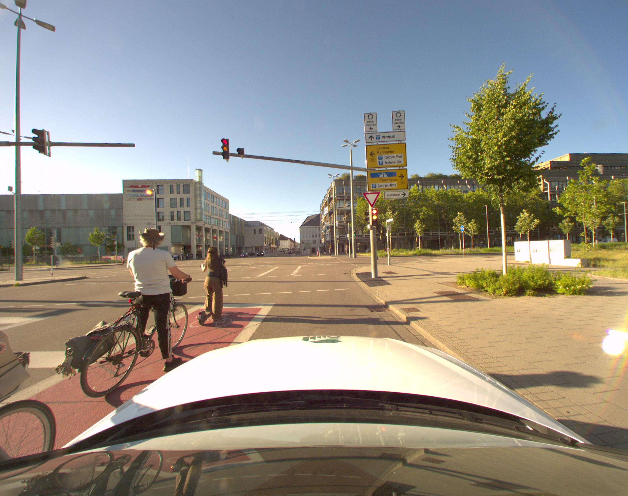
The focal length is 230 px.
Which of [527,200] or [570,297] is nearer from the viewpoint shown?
[570,297]

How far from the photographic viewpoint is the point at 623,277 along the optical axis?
7.40 m

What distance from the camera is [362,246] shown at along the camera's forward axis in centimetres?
7540

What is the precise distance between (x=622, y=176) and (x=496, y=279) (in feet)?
368

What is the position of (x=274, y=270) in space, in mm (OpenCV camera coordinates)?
(-3142, 1664, 16851)

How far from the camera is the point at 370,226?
62.4 meters

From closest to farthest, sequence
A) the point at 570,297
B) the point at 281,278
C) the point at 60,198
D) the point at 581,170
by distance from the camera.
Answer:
the point at 570,297
the point at 281,278
the point at 581,170
the point at 60,198

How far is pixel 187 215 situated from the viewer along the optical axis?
61724mm

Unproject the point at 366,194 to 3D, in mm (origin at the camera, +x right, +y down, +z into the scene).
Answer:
(2293, -2487, 11294)

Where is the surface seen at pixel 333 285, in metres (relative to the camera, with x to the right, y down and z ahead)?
(0.61, 1.53, 9.29)

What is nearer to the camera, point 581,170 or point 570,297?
point 570,297

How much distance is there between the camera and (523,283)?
253 inches

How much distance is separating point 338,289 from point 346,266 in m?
10.1

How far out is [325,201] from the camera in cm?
7479

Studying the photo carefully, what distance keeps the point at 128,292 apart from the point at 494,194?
30.3ft

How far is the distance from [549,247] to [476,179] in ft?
36.7

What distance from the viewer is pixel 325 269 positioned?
1596 cm

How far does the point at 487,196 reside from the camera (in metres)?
7.51

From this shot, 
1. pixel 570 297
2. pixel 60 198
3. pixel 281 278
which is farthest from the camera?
pixel 60 198

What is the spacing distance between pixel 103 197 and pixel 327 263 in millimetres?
68907

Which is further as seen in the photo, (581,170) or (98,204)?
(98,204)

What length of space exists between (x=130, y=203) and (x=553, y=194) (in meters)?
119

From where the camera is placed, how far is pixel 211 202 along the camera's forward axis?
240 feet
